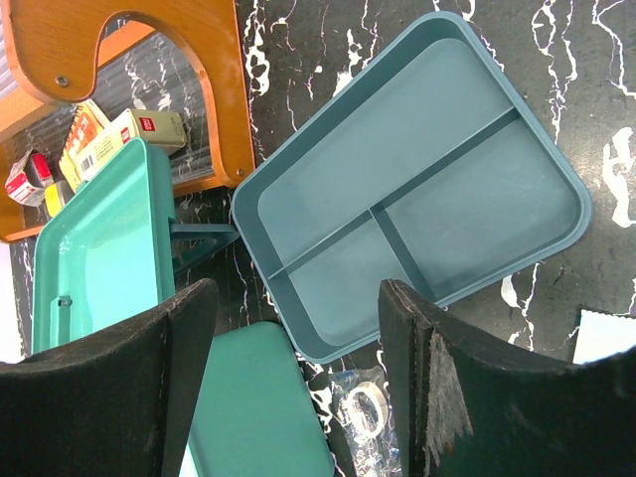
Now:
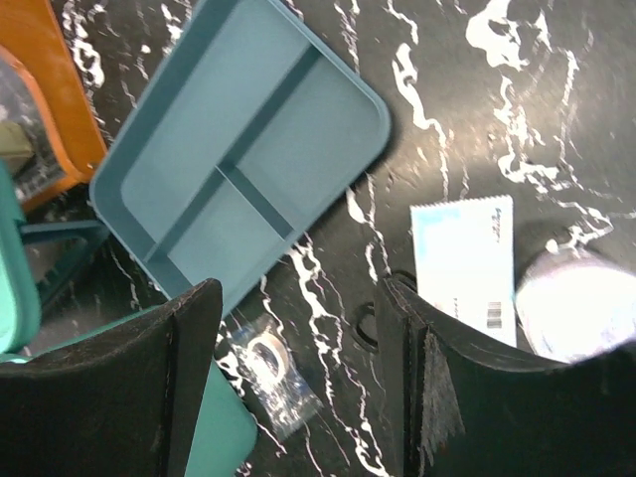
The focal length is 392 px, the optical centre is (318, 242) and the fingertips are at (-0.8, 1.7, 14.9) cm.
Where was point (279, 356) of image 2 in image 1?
[380, 412]
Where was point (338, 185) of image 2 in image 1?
[501, 265]
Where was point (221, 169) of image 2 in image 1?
[372, 211]
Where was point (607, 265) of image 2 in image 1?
out of view
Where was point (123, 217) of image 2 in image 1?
[255, 226]
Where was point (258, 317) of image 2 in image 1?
[370, 367]
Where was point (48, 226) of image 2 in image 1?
[192, 226]
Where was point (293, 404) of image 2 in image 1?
[383, 466]
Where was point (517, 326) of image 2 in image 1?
out of view
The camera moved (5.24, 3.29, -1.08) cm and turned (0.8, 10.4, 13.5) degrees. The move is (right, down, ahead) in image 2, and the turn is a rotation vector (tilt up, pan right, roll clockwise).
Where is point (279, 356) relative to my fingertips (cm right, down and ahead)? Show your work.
Match in image 1: (380, 412)
Lens distortion: small
Without the rotation = (380, 412) rotated by (-0.8, -10.4, -13.5) degrees = (347, 404)
Parallax in x = 347 − 279 = 68 px
Pixels from centre = 347 − 318 = 29 px
Depth = (focal length × move right − pixels from centre × move ahead) ÷ parallax = (392 × 5.24 − 29 × (-1.08)) ÷ 68 = (2054.08 − (-31.32)) ÷ 68 = 2085.4 ÷ 68 = 30.7 cm
Right of the camera = (x − centre x) × depth ÷ focal length = (279 − 318) × 30.7 ÷ 392 = -3.1 cm
Down from the camera = (y − centre y) × depth ÷ focal length = (356 − 242) × 30.7 ÷ 392 = 8.9 cm
Offset = (right, down, depth) − fingertips = (-3.1, 8.9, 30.7) − (-0.8, 1.7, 14.9) = (-2.3, 7.2, 15.8) cm
If I closed now, would that point be between the fingertips? no
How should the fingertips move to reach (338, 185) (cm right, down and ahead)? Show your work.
Match in image 1: (501, 265)
Lens distortion: small
Without the rotation = (501, 265) rotated by (-0.8, -10.4, -13.5) degrees = (422, 236)
Parallax in x = 422 − 338 = 84 px
Pixels from centre = 422 − 318 = 104 px
Depth = (focal length × move right − pixels from centre × move ahead) ÷ parallax = (392 × 5.24 − 104 × (-1.08)) ÷ 84 = (2054.08 − (-112.32)) ÷ 84 = 2166.4 ÷ 84 = 25.8 cm
Right of the camera = (x − centre x) × depth ÷ focal length = (338 − 318) × 25.8 ÷ 392 = 1.3 cm
Down from the camera = (y − centre y) × depth ÷ focal length = (185 − 242) × 25.8 ÷ 392 = -3.8 cm
Offset = (right, down, depth) − fingertips = (1.3, -3.8, 25.8) − (-0.8, 1.7, 14.9) = (2.1, -5.5, 10.9) cm
If I closed now, would that point be between the fingertips? no
